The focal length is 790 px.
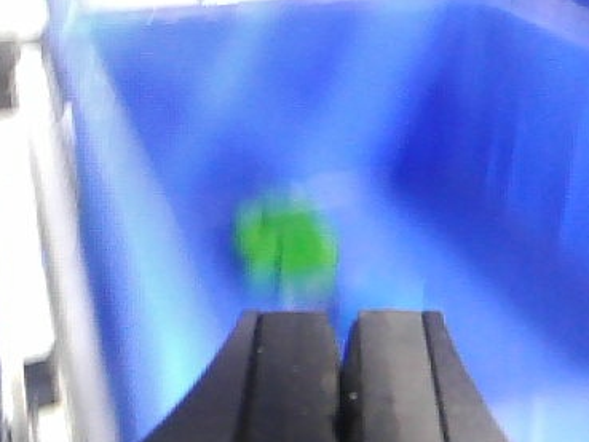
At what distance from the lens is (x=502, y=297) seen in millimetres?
510

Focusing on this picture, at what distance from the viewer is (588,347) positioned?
468mm

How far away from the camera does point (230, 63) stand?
1.779 feet

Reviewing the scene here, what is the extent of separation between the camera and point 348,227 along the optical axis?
587 millimetres

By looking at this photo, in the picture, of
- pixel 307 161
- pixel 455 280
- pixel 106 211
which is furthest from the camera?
pixel 307 161

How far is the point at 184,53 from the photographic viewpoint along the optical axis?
0.527 meters

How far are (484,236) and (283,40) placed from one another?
202mm

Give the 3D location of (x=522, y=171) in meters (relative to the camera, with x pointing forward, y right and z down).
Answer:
(0.566, 0.166, -0.036)

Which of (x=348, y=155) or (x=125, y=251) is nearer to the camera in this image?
(x=125, y=251)

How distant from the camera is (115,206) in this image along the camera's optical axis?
315 millimetres

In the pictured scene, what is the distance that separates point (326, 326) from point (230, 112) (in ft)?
1.542

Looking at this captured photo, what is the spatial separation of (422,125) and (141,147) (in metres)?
0.218

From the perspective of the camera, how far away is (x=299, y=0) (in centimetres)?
53.1

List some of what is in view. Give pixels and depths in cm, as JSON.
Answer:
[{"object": "green block", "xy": [284, 243], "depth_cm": 51.6}, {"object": "blue bin", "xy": [585, 190], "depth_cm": 51.5}]

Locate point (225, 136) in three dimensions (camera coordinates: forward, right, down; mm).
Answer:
(579, -51, -62)

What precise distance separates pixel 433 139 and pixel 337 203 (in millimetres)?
92

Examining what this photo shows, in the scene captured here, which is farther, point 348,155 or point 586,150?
point 348,155

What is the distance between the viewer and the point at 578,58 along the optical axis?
0.493 meters
